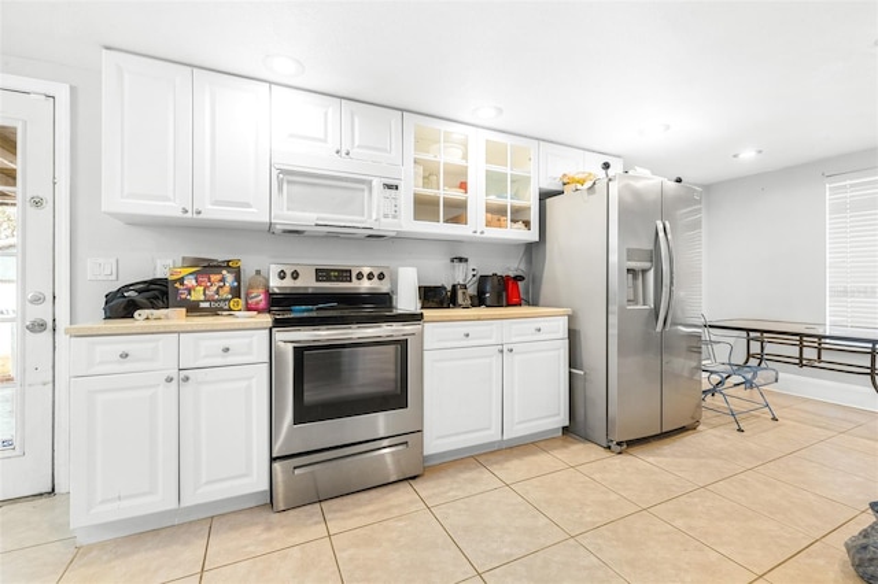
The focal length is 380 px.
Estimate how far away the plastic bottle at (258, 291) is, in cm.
234.8
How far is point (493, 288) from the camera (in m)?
3.035
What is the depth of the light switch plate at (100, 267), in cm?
216.3
